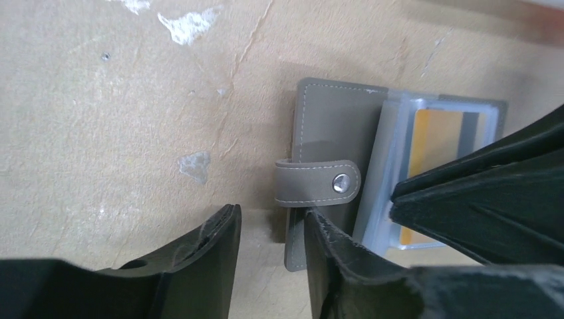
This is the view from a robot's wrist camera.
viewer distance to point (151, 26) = 134 millimeters.
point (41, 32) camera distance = 124 millimeters.
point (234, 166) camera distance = 157 millimeters.
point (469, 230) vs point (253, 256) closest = Point (469, 230).
